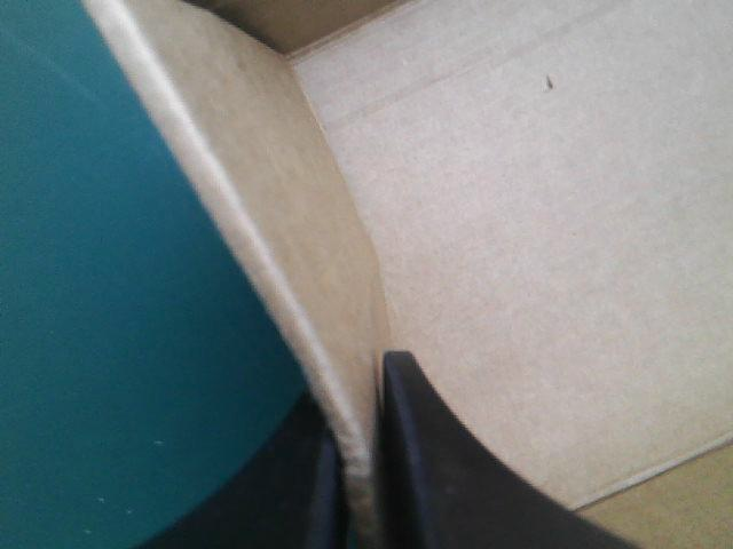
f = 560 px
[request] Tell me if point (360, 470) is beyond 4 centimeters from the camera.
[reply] yes
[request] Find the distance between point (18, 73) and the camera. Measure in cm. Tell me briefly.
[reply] Estimated at 17 centimeters.
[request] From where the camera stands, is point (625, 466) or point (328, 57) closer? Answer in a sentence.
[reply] Point (328, 57) is nearer.
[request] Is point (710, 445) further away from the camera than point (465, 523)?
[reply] yes
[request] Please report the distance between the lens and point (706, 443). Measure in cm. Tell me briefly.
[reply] Close to 21 centimeters.
